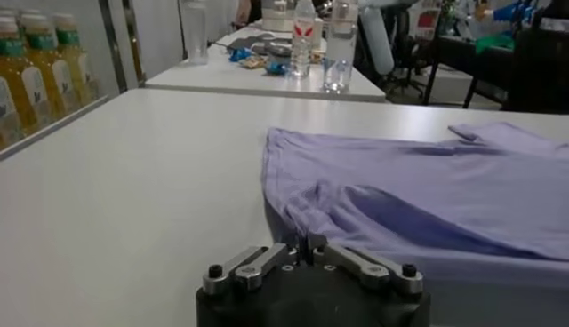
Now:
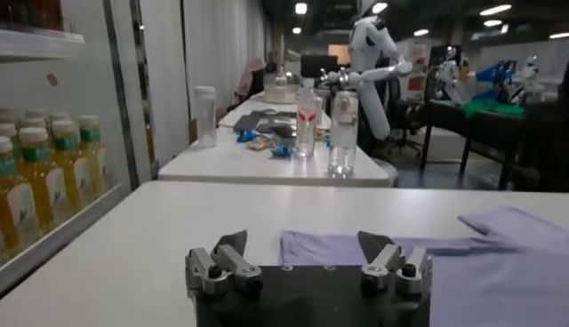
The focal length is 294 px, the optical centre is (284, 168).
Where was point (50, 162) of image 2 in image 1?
[23, 58]
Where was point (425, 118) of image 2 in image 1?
[432, 55]
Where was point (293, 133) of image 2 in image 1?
[289, 52]
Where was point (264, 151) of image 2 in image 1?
[257, 69]
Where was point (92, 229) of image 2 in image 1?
[73, 124]
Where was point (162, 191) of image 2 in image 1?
[148, 98]
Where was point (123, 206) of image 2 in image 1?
[106, 107]
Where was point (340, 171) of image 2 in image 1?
[334, 88]
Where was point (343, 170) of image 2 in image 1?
[338, 86]
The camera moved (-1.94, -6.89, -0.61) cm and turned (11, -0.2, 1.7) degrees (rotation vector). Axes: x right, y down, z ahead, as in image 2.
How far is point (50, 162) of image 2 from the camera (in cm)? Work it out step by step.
Match in image 1: (23, 58)
Lens distortion: small
With the camera's turn undone = (23, 58) rotated by (-11, 0.2, -1.7) degrees = (35, 126)
Disparity in y = 126 − 162 = -36 px
Pixels from centre = 126 − 168 = -42 px
Depth = (focal length × move down − pixels from centre × move ahead) / disparity = (294 × (-6.89) − (-42) × (-0.61)) / (-36) = (-2025.66 − 25.62) / (-36) = -2051.28 / (-36) = 57.0 cm
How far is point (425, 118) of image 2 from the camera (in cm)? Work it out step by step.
Match in image 1: (432, 55)
Lens distortion: small
With the camera's turn undone = (432, 55) rotated by (-11, 0.2, -1.7) degrees = (423, 112)
Disparity in y = 112 − 118 = -6 px, too small to triangulate
Depth by eye ≈ 307.6 cm
